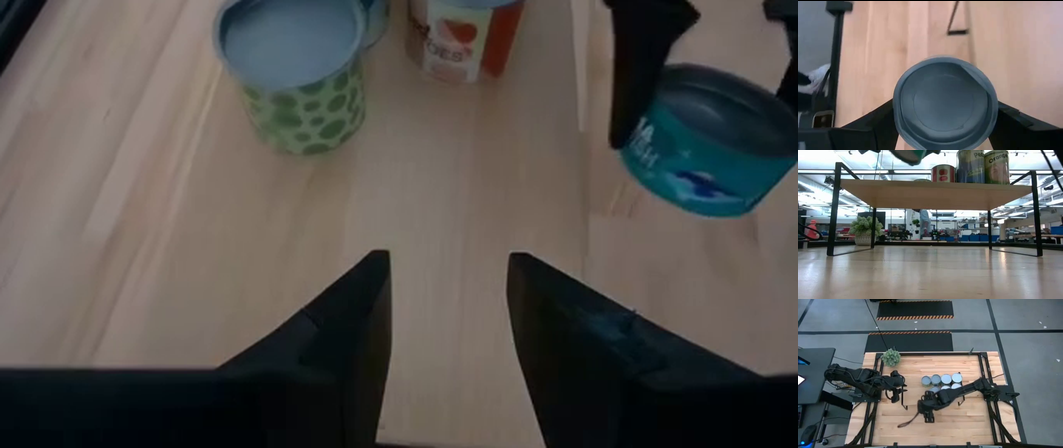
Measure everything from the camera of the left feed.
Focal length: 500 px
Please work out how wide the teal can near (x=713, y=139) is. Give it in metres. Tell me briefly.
To grasp the teal can near (x=713, y=139), the gripper must open about 0.059 m.
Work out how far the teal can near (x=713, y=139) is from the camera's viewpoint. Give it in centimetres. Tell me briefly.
The teal can near (x=713, y=139) sits 20.0 cm from the camera.
